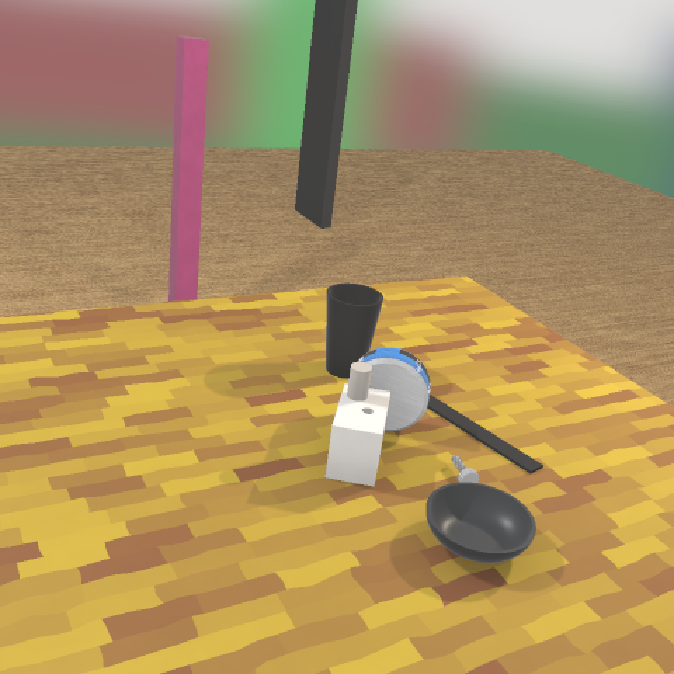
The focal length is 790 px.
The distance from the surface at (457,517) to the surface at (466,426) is 0.166 m.
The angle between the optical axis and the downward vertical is 65 degrees.
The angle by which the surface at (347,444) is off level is 90 degrees.
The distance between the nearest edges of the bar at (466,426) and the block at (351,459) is 0.090 m.
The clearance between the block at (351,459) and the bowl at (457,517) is 0.061 m.
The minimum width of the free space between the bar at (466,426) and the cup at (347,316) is 0.071 m.
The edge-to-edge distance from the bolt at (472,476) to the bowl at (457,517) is 0.029 m.
